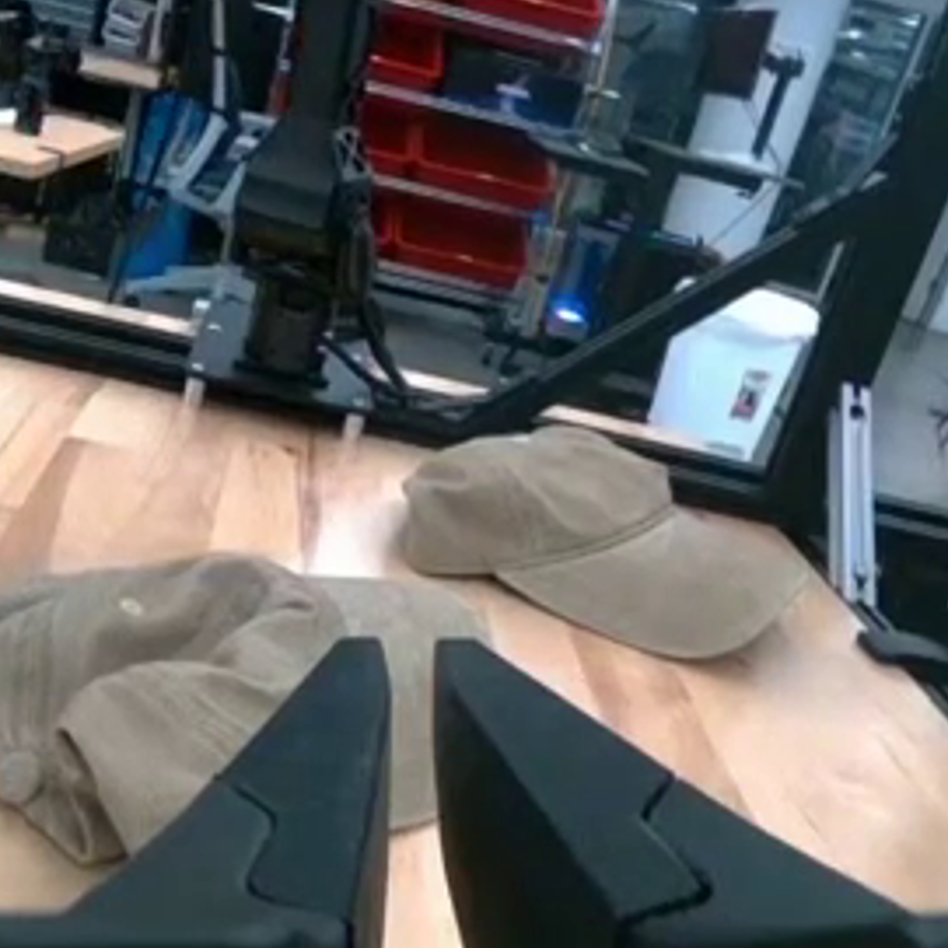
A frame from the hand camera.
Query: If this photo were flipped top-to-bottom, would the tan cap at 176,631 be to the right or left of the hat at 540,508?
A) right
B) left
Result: B) left
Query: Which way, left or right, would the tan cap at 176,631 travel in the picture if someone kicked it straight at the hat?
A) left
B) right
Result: B) right
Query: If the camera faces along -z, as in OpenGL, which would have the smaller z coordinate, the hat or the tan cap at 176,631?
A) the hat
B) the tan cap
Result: A) the hat
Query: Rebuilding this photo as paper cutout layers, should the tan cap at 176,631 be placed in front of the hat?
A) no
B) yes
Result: B) yes
